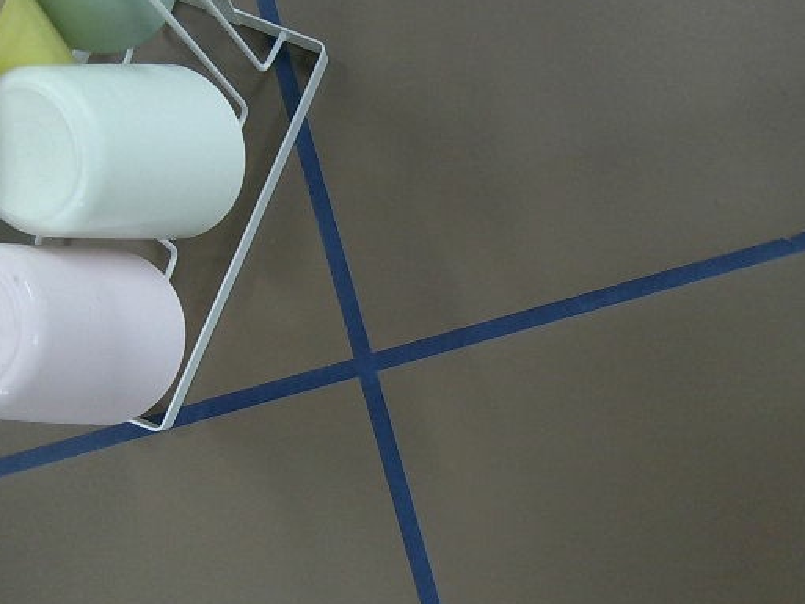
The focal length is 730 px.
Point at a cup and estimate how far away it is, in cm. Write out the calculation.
Location: (11, 331)
Edge pixels: (35, 420), (43, 246)
Apparent size = √((43 - 35)² + (420 - 246)²) = 174 px
Physical size ≈ 6.2 cm
Distance = focal length · physical size / apparent size = 730 · 6.2 / 174 = 26.0 cm
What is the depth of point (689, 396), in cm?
38.3
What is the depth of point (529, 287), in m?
0.393
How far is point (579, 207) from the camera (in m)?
0.396
